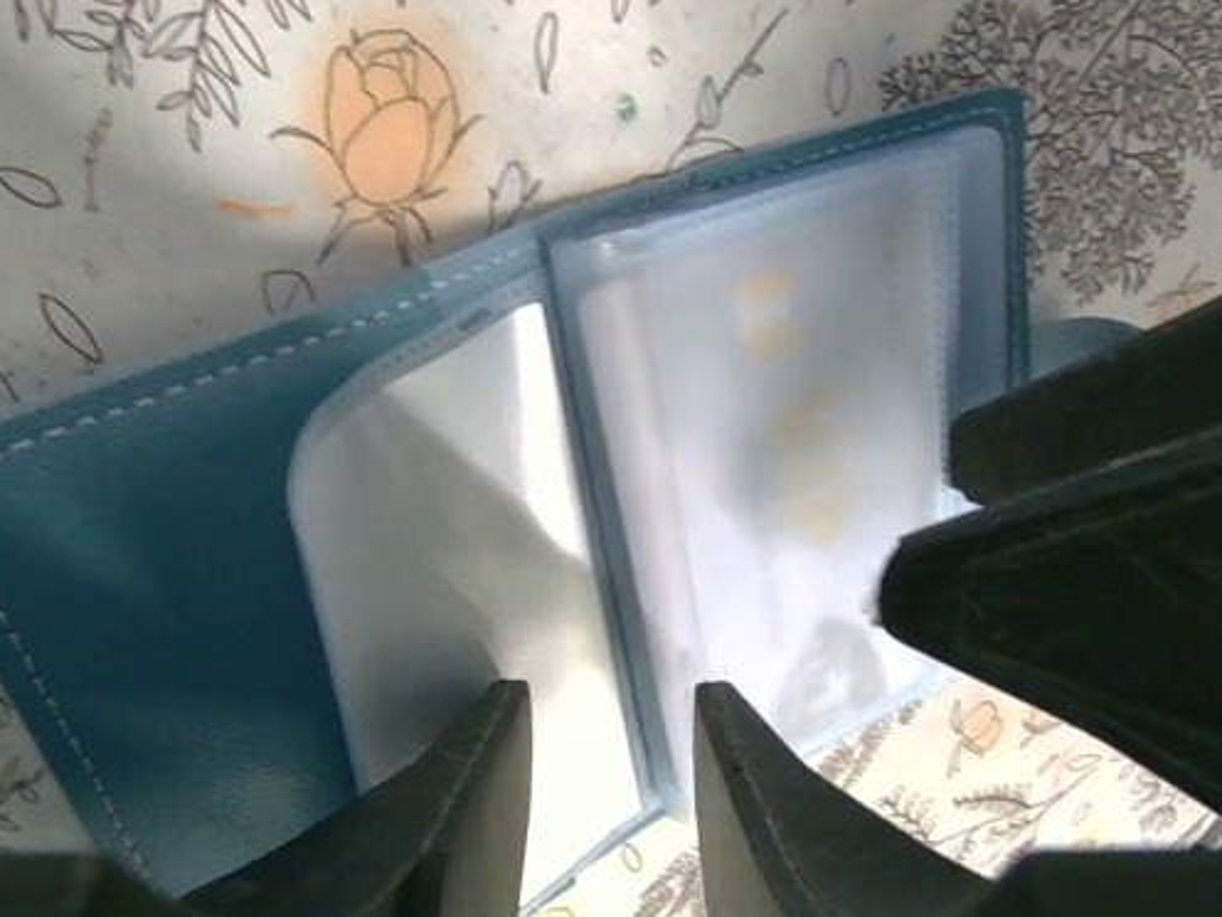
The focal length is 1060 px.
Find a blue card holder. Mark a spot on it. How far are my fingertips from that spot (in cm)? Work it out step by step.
Where the fingertips would meet: pixel (615, 690), depth ~ 14.9 cm
Blue card holder: pixel (562, 469), depth ~ 15.0 cm
Ahead = object depth - fingertip depth = 15.0 - 14.9 = 0.1 cm
Right of the fingertips ~ -0.7 cm
Down from the fingertips ~ -3.1 cm
Straight-line distance = sqrt(ahead**2 + right**2 + down**2) = sqrt(0.1**2 + (-0.7)**2 + (-3.1)**2) = 3.2 cm
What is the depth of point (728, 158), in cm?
14.6
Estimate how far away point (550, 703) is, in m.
0.164
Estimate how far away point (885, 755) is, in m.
0.214
